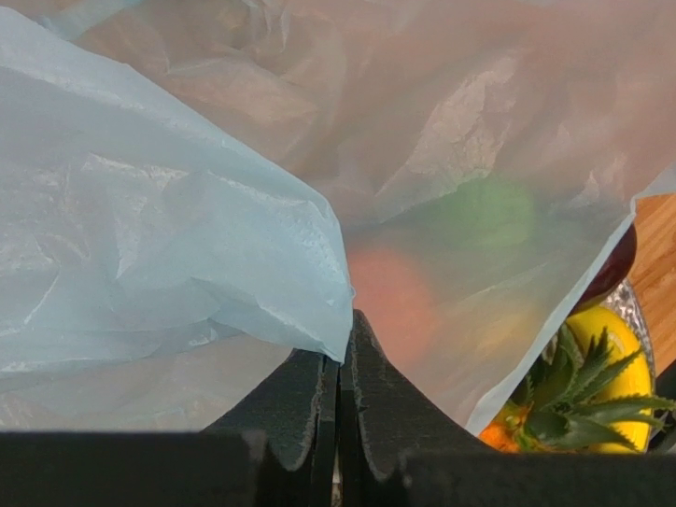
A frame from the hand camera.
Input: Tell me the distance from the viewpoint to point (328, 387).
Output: Close to 9.9 cm.
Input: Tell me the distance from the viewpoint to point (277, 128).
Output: Close to 35.4 cm.
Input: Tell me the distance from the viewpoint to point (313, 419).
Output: Close to 8.3 cm.
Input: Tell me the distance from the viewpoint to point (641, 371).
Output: Close to 38.2 cm.
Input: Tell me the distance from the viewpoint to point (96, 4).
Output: Close to 32.8 cm.
